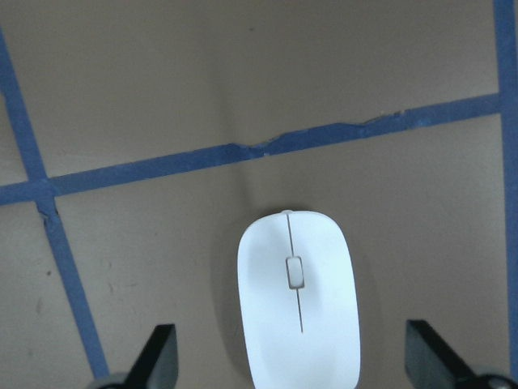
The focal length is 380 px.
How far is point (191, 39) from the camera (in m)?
0.179
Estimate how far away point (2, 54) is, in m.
0.180
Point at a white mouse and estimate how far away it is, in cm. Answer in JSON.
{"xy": [295, 277], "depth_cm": 18.3}
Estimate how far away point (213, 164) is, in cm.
19.2
